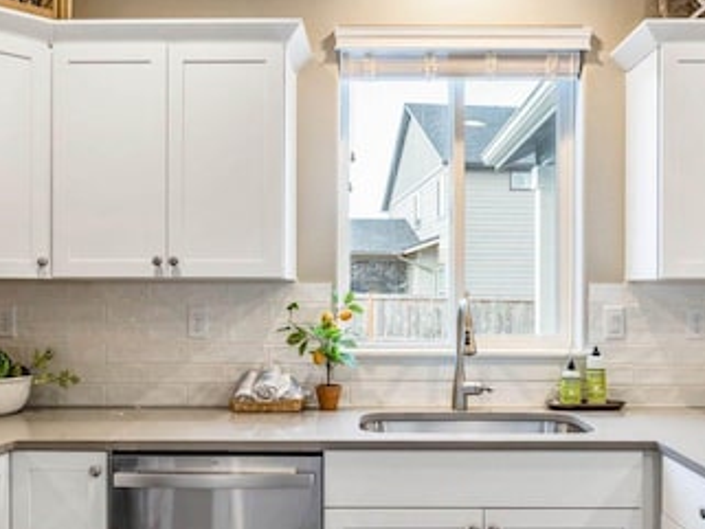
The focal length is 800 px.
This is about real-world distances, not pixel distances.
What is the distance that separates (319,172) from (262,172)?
0.38 m

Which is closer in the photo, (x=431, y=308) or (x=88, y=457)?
(x=88, y=457)

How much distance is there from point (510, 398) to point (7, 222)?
1776 mm

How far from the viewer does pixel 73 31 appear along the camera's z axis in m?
2.59

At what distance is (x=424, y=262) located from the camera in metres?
3.02

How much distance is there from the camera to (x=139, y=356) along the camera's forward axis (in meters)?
2.86

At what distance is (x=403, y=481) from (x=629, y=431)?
698 mm

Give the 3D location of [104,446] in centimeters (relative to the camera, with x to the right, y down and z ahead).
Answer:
(-69, 51, 226)

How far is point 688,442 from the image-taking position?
7.15 feet

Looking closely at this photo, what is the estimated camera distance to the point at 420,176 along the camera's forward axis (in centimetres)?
304

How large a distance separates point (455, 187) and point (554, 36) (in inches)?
25.1

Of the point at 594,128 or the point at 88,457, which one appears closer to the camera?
the point at 88,457

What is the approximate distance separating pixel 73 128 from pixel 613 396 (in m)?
2.05

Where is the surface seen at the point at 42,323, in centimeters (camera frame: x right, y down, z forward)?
(-110, 21, 287)

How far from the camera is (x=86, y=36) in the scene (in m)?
2.59

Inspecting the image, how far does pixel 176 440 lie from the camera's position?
225 cm

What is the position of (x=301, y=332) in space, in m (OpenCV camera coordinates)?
(-0.17, 0.23, 2.77)

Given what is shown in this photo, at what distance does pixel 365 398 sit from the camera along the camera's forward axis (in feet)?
9.38

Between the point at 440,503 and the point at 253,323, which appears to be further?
the point at 253,323

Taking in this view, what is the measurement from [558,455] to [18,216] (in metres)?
1.79

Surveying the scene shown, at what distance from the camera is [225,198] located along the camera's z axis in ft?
8.46
